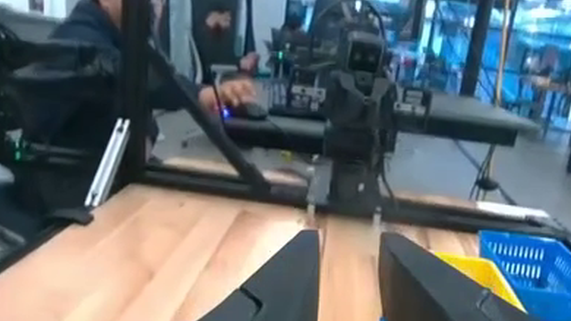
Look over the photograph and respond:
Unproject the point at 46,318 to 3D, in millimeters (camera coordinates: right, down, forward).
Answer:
(-219, 146, 446)

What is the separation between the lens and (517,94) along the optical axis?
15.714ft

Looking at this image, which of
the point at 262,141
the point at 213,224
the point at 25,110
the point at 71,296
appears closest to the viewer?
the point at 71,296

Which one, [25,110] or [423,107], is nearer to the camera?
[423,107]

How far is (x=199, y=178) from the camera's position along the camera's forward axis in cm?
83.1

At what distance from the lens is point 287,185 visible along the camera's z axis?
0.824 meters

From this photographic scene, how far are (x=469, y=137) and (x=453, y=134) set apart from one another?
3.8cm

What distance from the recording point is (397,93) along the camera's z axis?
601mm

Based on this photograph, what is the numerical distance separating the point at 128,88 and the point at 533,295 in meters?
0.635

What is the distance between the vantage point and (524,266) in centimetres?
61.5

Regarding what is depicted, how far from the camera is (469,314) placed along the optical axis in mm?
65

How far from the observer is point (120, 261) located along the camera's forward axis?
562mm

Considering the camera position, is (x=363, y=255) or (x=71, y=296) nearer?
(x=71, y=296)

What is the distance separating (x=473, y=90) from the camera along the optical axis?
60.07 inches

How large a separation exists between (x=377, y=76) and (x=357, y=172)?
0.203 meters

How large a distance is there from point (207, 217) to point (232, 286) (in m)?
0.195

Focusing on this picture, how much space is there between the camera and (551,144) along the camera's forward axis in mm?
5042

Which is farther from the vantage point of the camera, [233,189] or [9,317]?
[233,189]

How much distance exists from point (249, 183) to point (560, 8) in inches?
194.21

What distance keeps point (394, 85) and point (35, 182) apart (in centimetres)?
63.1

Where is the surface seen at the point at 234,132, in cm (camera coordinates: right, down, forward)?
(-11.4, -6.4, 110.7)

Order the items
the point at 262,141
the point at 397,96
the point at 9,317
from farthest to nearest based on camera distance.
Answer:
1. the point at 262,141
2. the point at 397,96
3. the point at 9,317

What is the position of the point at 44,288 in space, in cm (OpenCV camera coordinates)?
(-24.4, 13.0, 49.5)
